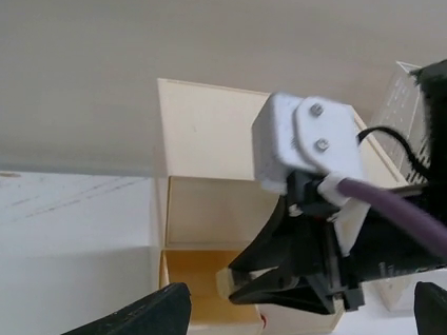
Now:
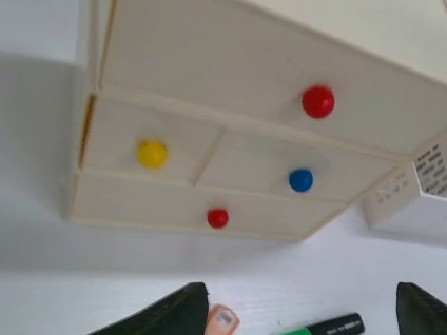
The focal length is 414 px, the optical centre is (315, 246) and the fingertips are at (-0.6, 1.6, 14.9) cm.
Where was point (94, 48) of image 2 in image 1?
[160, 224]
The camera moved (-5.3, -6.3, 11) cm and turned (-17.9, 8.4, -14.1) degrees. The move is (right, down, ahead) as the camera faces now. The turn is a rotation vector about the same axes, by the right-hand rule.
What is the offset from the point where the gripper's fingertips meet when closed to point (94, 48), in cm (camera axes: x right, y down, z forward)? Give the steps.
In image 1: (160, 224)
Lens distortion: small, but the shift is too small to rely on once the turn is undone
Depth ≈ 20.0 cm
Right of the camera ≈ -10.8 cm
Down from the camera ≈ -9.7 cm
Offset = (right, down, depth) − fingertips = (-10.8, -9.7, 20.0) − (-0.6, 1.6, 14.9) = (-10.2, -11.3, 5.1) cm
Would closing now pinch that exact spot? no
